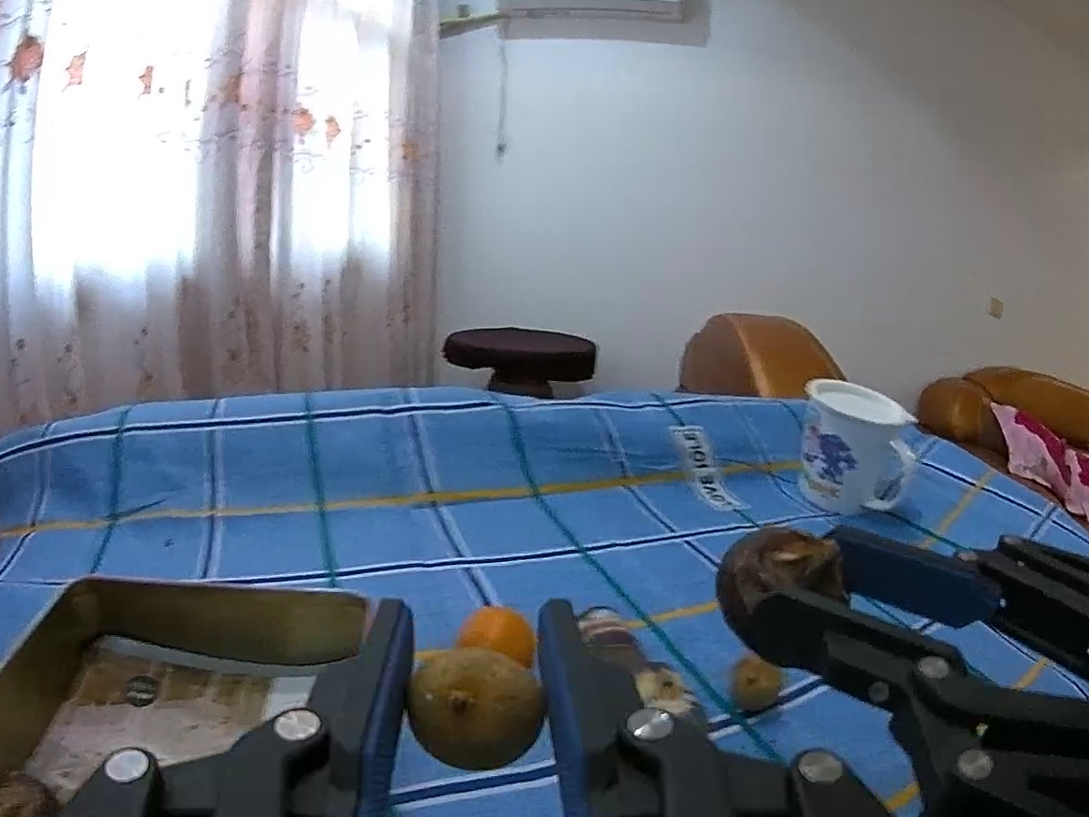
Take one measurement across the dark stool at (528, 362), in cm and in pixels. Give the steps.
True size ≈ 59.9 cm
Edge pixels: (441, 351), (596, 371)
Size in the image = sqrt((596 - 441)^2 + (371 - 351)^2) = 156 px
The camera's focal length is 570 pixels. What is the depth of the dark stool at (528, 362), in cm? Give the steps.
Depth = focal length * true size / size in the image = 570 * 59.9 / 156 = 218.9 cm
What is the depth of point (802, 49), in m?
1.74
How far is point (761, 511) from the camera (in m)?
0.42
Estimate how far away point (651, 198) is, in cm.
221.7
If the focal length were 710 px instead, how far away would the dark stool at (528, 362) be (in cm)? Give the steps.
Depth = focal length * true size / size in the image = 710 * 59.9 / 156 = 272.6 cm
